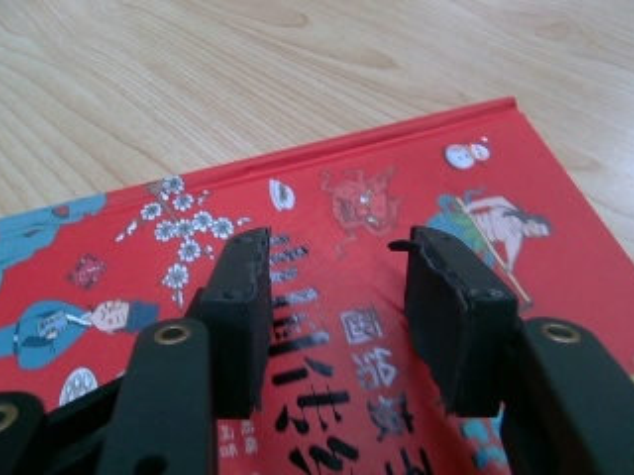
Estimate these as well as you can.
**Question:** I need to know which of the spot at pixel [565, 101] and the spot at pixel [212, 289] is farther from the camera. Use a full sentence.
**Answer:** From the camera's viewpoint, the farther of the spot at pixel [565, 101] and the spot at pixel [212, 289] is the spot at pixel [565, 101].

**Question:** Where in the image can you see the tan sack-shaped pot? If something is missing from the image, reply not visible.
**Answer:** not visible

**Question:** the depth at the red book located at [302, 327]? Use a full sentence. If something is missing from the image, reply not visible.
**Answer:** The red book located at [302, 327] sits 11cm from the camera.

